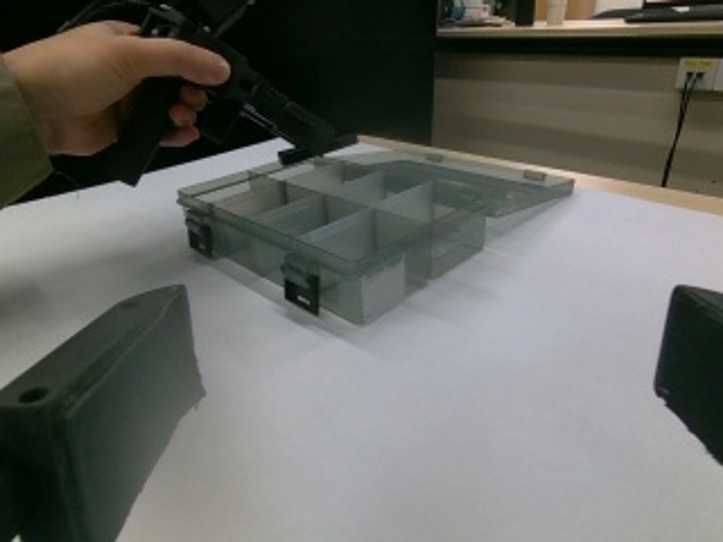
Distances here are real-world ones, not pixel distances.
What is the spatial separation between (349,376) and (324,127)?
196 mm

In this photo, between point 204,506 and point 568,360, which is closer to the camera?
point 204,506

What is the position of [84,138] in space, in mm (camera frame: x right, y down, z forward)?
(-173, -83, 312)

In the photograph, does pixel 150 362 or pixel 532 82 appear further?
pixel 532 82

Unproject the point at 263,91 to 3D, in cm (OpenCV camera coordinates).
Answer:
(-6.3, -11.6, 31.9)

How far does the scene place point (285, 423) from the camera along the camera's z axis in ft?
0.700

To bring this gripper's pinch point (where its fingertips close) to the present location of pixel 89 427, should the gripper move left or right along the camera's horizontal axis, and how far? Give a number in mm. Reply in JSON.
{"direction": "left", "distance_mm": 46}

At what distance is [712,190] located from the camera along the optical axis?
1.299 m

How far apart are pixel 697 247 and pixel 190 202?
0.351 metres

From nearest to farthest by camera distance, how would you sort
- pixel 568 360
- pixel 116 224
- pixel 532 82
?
pixel 568 360 → pixel 116 224 → pixel 532 82

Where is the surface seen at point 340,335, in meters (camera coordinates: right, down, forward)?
(-0.011, 0.035, 0.267)

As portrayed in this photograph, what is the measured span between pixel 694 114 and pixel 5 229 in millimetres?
1493

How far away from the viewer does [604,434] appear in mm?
192

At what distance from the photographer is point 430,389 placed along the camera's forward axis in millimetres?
224

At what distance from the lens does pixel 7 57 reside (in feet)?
0.894

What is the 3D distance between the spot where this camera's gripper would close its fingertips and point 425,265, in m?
0.186

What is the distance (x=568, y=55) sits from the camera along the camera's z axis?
1405mm

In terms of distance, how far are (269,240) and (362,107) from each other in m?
0.997

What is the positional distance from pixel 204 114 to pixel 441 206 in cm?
17.6

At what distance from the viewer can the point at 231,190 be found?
395 millimetres

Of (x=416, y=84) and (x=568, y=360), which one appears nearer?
(x=568, y=360)

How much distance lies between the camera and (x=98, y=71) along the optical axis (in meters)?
0.281

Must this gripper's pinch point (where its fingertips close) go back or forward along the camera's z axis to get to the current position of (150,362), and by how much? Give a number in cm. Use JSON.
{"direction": "back", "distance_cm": 3.7}

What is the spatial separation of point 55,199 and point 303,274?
1.276 ft

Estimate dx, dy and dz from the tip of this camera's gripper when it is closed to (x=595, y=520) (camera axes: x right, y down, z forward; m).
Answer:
(0.066, 0.078, 0.049)

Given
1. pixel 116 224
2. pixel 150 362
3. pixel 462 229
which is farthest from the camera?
pixel 116 224

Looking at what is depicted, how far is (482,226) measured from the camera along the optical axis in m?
0.330
